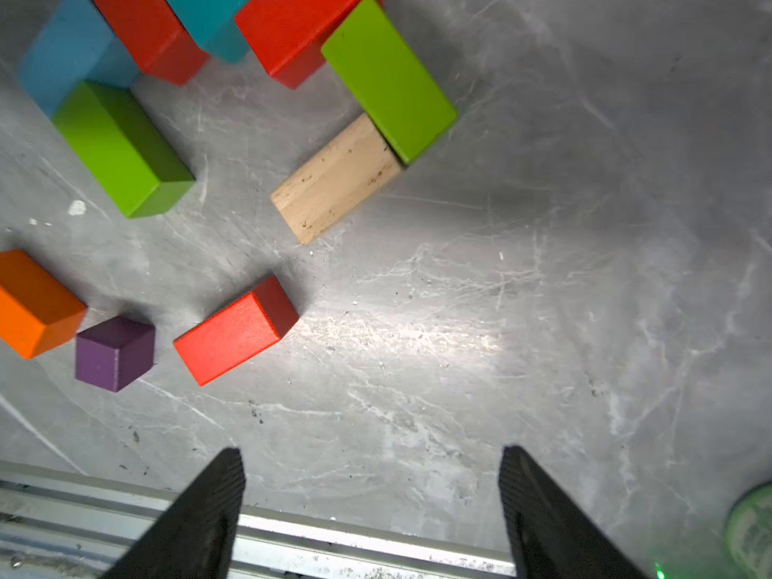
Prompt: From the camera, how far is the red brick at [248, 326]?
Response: About 19.1 cm

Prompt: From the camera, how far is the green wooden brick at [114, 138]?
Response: About 18.2 cm

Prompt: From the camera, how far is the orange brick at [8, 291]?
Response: About 21.5 cm

